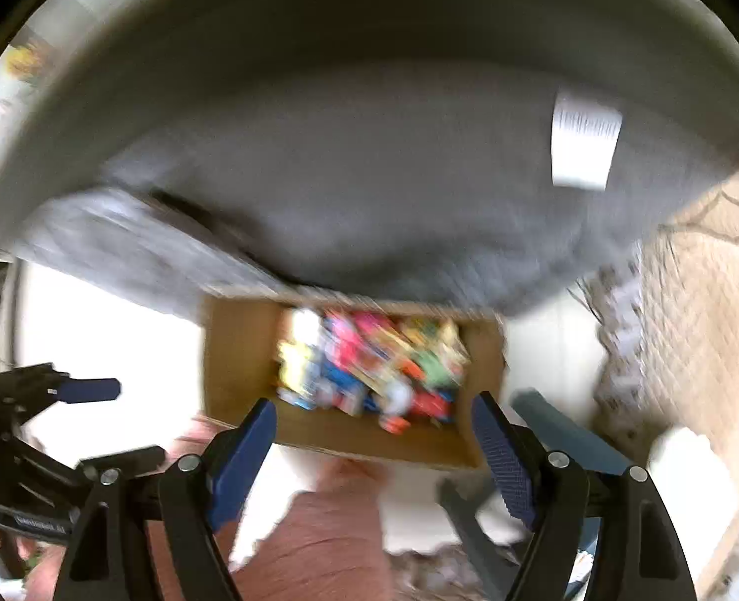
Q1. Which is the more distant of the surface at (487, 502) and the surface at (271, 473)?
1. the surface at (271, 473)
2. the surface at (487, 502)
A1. 1.

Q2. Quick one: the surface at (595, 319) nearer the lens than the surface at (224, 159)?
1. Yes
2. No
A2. 2.

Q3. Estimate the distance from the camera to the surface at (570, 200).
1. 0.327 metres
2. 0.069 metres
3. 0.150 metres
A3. 3.

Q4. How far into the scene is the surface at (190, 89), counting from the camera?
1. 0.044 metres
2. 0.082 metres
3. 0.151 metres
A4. 2.

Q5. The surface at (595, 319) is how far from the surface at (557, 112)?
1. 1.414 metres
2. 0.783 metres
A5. 2.

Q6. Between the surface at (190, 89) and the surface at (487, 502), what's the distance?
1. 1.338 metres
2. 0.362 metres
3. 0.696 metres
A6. 3.

